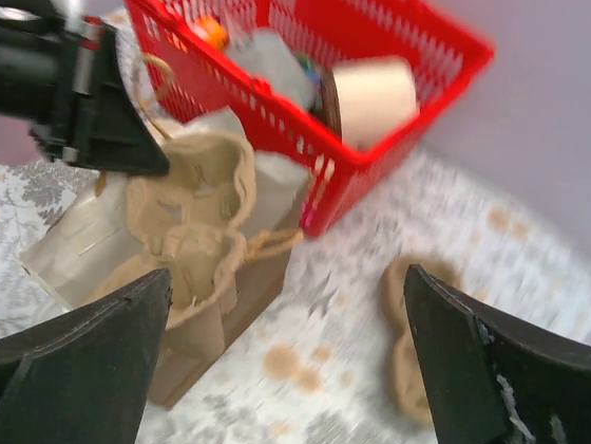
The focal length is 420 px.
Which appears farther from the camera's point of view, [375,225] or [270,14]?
[270,14]

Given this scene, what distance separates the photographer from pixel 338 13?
0.68 meters

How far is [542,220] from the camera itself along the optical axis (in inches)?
28.56

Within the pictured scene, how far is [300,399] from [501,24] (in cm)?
57.8

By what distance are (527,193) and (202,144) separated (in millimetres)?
609

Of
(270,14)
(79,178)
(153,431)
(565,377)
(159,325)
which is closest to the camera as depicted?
(565,377)

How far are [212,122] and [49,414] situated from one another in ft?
1.04

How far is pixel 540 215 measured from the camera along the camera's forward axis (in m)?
0.73

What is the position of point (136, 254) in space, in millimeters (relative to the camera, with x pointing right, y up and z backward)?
(-115, -23, -299)

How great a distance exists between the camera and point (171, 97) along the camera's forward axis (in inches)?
25.70

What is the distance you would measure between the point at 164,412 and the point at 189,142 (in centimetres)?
32.6

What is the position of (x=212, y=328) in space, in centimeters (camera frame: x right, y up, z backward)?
(-5.9, -7.5, -29.4)

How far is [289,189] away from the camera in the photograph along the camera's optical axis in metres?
0.34

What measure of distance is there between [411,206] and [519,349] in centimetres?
63.9

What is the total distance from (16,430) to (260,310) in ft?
1.56

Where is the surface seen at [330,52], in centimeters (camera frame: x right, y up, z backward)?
(6.2, 29.7, -72.7)

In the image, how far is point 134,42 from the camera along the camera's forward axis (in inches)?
31.77

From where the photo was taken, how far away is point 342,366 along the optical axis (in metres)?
0.54

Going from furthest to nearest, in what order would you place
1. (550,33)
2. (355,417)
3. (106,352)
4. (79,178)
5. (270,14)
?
(270,14)
(79,178)
(550,33)
(355,417)
(106,352)

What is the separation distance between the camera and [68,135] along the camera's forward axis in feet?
0.89

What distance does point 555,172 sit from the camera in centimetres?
66.3

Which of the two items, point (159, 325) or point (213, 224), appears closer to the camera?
point (159, 325)
